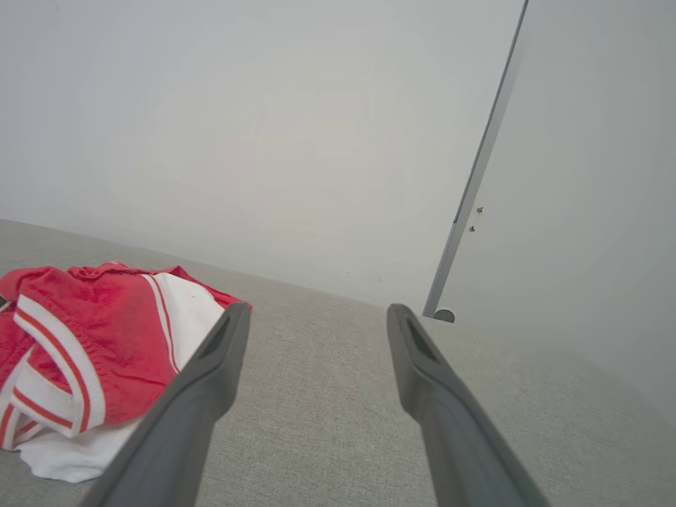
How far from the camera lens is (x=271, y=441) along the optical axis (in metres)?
0.24

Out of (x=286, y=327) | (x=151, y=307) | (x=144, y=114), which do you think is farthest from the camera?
(x=144, y=114)

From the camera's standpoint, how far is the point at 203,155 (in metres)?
0.66

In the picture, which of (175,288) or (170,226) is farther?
(170,226)

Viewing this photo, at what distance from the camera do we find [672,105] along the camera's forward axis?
1.909ft

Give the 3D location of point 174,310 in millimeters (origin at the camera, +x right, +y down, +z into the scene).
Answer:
(-143, 50, 292)

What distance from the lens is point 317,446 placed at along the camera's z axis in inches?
9.45

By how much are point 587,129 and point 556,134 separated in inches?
1.90

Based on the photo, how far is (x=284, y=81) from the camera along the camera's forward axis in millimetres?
596

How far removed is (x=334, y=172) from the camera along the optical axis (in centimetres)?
63.3

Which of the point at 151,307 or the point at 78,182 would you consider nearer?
the point at 151,307

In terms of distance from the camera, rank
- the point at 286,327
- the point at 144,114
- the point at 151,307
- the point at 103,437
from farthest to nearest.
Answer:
the point at 144,114 → the point at 286,327 → the point at 151,307 → the point at 103,437

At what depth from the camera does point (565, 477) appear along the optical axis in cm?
26.0

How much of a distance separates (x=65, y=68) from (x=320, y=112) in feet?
1.65

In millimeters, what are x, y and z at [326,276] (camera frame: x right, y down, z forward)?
(-24, 47, 703)

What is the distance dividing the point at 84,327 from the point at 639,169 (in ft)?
2.68

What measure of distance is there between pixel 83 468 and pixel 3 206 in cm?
90.3

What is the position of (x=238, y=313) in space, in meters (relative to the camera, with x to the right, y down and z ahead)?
(-0.029, 0.017, 0.096)

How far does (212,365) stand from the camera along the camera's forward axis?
0.254 feet

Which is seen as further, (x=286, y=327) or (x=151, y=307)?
(x=286, y=327)

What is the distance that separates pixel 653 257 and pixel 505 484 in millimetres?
822

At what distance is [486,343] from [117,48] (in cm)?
77.9

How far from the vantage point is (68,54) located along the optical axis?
2.062 feet
